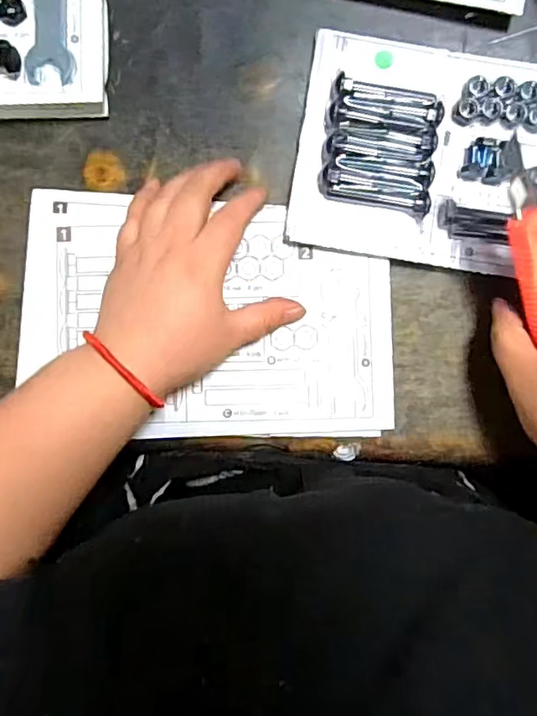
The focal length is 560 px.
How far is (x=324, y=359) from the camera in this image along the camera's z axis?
1.243ft

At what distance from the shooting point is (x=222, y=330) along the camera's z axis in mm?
344

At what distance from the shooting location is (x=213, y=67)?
0.37 metres

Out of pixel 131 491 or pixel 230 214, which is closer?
pixel 230 214

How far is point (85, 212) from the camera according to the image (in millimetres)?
382

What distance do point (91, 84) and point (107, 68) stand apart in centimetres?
2.1

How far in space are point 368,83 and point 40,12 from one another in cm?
22.3

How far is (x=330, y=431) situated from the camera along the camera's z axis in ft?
1.27

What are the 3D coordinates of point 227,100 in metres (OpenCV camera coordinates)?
(-0.029, -0.180, 0.370)

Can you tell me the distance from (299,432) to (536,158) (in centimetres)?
24.6

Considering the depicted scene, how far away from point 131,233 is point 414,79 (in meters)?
0.22

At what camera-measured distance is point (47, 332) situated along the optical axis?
0.39 m

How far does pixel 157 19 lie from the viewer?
363 millimetres

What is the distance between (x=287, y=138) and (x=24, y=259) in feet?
0.66

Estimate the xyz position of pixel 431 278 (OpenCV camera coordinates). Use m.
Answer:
(0.114, -0.056, 0.381)

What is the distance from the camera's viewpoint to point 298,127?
0.37 m

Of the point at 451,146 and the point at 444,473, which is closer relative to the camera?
the point at 451,146

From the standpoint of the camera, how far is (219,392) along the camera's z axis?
0.39 m

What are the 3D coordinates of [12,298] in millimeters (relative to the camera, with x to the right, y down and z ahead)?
(-179, -43, 394)

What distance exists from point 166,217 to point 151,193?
2.8cm
